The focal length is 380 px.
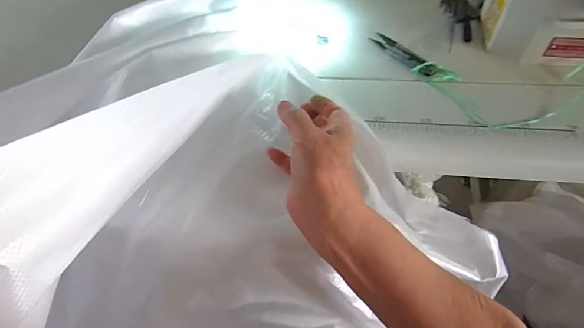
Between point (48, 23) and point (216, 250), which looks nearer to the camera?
point (216, 250)

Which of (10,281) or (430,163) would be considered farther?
(430,163)

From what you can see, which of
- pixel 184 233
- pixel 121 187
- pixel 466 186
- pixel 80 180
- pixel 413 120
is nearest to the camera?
pixel 80 180

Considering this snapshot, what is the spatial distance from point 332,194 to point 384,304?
8.6 centimetres

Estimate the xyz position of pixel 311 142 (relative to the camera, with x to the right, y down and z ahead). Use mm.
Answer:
(15, -16, 284)

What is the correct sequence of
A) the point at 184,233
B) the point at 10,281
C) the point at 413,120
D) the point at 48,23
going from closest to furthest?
the point at 10,281, the point at 184,233, the point at 413,120, the point at 48,23

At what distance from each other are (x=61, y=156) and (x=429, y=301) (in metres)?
0.247

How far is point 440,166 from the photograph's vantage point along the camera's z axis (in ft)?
1.298

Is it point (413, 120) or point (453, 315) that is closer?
point (453, 315)

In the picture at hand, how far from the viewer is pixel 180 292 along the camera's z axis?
0.417 m

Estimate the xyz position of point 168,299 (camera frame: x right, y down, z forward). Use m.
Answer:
(-0.135, 0.148, 0.412)

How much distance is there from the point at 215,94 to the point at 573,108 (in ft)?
1.217

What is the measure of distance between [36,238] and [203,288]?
23.6 centimetres

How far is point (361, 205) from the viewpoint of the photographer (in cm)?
27.0

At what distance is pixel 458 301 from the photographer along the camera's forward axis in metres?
0.252

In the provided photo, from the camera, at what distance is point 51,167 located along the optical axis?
217mm

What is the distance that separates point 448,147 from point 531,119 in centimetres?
9.3

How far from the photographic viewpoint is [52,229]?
22.0 centimetres

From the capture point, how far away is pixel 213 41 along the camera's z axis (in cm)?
42.3

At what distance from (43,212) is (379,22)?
0.444 m

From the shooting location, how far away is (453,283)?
0.261 meters

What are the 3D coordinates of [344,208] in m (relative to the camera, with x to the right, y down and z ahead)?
(0.037, 0.031, 0.267)

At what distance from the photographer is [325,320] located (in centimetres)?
42.0
